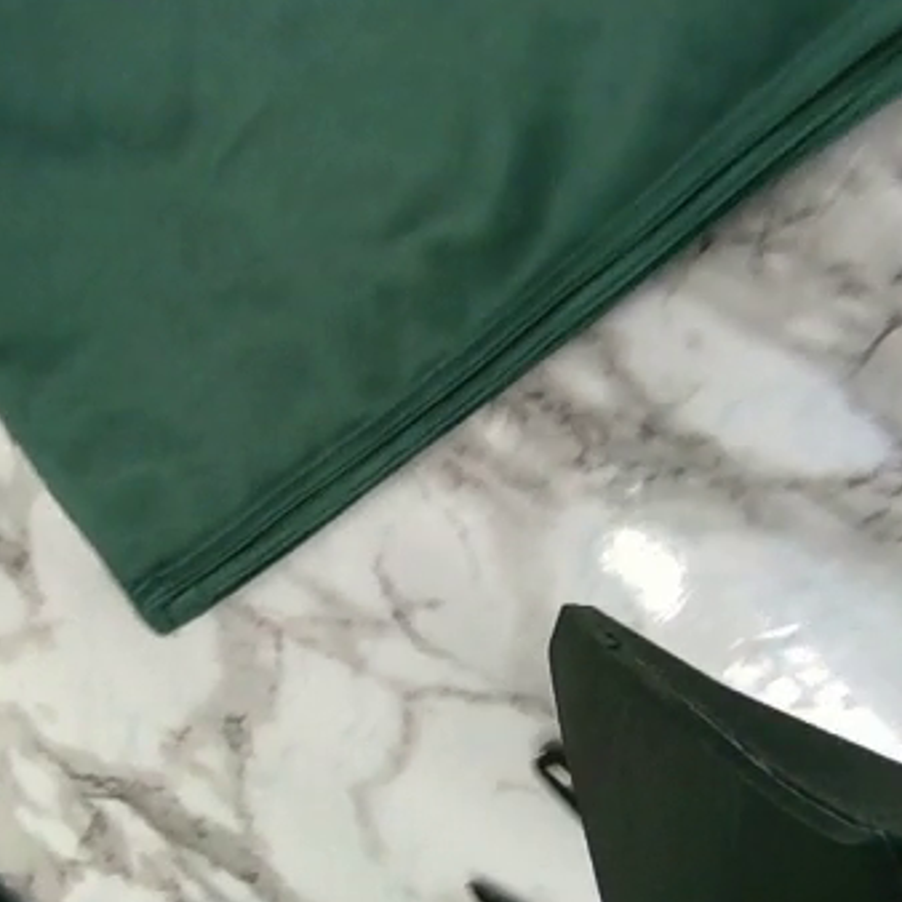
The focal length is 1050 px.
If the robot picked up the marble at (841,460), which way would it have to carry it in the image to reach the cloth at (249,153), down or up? up
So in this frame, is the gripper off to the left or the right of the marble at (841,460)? left
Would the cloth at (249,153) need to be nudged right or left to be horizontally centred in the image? right
